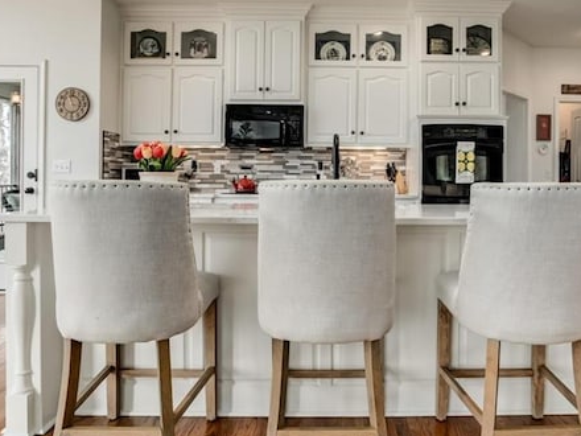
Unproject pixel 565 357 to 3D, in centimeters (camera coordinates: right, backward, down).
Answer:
(117, -196, 59)

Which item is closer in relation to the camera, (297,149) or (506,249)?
(506,249)

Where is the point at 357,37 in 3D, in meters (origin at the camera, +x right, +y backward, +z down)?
(0.62, -4.39, -1.66)

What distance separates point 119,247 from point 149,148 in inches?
31.4

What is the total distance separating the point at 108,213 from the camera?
1.50 m

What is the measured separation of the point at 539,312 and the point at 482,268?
0.21m

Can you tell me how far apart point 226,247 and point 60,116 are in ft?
10.1

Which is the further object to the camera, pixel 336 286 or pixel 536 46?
pixel 536 46

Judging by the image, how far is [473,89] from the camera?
4.16 metres

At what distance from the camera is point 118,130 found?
4.69m

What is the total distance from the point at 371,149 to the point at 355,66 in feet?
2.59

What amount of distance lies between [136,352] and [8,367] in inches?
17.8

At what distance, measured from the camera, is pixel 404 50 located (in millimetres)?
4367

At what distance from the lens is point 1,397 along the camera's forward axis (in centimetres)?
241

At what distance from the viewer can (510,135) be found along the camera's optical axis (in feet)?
16.9

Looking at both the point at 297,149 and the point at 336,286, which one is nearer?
the point at 336,286

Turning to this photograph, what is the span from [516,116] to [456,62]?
143 cm

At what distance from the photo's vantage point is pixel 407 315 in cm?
202

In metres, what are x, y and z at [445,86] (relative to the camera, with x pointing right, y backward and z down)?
(1.38, -4.17, -1.17)

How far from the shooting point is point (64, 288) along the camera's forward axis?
1.60 meters

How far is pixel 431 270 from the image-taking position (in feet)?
6.57
